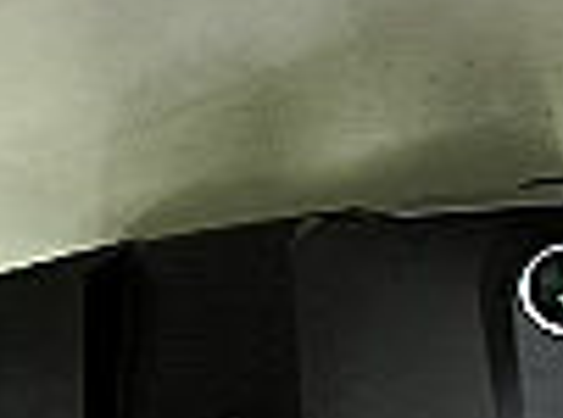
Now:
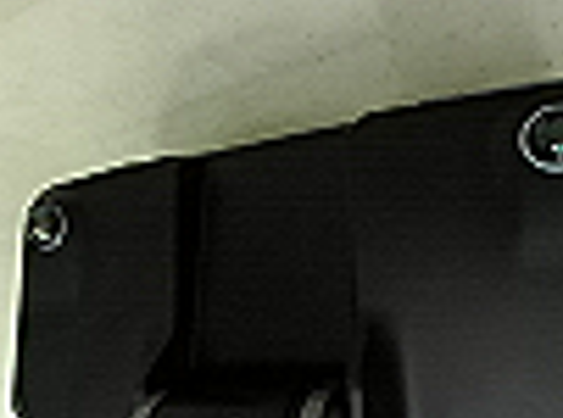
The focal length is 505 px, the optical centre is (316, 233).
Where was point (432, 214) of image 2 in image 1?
[403, 377]
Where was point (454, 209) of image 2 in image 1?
[432, 371]
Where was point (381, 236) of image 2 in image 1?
[337, 402]
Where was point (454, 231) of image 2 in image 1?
[432, 402]
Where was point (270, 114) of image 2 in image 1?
[226, 164]
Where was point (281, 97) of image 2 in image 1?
[238, 145]
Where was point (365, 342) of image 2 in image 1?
out of view
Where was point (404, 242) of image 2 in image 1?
[366, 412]
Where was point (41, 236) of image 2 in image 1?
out of view
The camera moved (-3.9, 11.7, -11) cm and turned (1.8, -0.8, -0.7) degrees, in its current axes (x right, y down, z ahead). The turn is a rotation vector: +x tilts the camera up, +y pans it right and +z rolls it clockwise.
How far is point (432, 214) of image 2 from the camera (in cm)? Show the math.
Match in image 1: (403, 377)
Lens distortion: small
Corrected for the turn = (403, 377) rotated by (-1.8, 0.8, 0.7) degrees = (409, 396)
Parallax in y = 396 - 214 = 182 px
Pixels from centre = 396 - 233 = 163 px
Depth = (focal length × move down - pixels from centre × move ahead) / parallax = (505 × 11.7 - 163 × (-11)) / 182 = (5908.5 - (-1793)) / 182 = 7701.5 / 182 = 42.3 cm
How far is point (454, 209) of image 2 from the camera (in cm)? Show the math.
Match in image 1: (432, 371)
Lens distortion: small
Corrected for the turn = (432, 371) rotated by (-1.8, 0.8, 0.7) degrees = (439, 390)
Parallax in y = 390 - 209 = 181 px
Pixels from centre = 390 - 233 = 157 px
Depth = (focal length × move down - pixels from centre × move ahead) / parallax = (505 × 11.7 - 157 × (-11)) / 181 = (5908.5 - (-1727)) / 181 = 7635.5 / 181 = 42.2 cm
